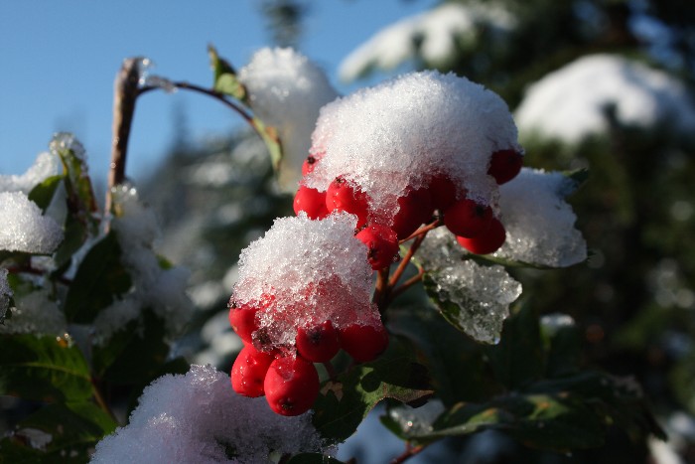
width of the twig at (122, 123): 0.3 centimeters.
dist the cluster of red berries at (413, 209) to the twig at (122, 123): 8.2 centimeters.
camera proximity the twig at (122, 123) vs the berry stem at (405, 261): The berry stem.
